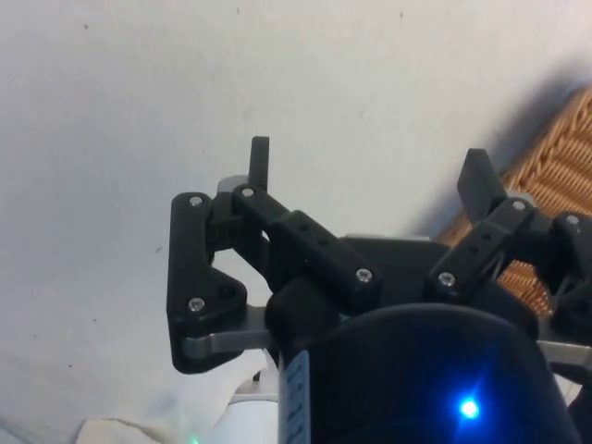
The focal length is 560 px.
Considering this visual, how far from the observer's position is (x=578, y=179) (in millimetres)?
544

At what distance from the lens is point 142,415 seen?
2.429 feet

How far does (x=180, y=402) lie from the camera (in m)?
0.727

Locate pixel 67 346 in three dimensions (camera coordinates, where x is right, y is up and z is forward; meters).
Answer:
(-0.262, -0.130, 0.645)

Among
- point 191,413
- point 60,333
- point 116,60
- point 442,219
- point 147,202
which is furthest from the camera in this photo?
point 191,413

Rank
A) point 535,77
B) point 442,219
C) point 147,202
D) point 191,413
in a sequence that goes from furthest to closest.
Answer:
point 191,413 → point 442,219 → point 147,202 → point 535,77

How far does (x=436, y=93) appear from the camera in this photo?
0.489 metres

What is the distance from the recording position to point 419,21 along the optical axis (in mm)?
448

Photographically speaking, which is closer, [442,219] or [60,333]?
[442,219]

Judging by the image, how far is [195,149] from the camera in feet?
1.644

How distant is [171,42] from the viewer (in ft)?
1.445

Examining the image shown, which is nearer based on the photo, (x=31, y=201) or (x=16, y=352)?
(x=31, y=201)

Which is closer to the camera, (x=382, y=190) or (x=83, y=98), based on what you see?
(x=83, y=98)

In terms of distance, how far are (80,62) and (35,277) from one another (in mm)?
243

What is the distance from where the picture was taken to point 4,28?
0.424m

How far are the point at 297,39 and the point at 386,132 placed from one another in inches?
4.66

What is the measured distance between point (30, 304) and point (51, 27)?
30.5 cm

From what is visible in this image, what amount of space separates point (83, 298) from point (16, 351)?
0.393ft

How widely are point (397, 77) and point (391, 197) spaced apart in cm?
12.5

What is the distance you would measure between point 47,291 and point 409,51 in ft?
1.411

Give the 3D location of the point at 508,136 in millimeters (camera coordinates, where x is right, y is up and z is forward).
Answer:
(194, 88, 522)

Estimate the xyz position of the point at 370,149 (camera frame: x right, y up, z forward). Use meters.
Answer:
(0.067, 0.076, 0.518)

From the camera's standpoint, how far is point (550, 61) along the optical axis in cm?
47.9
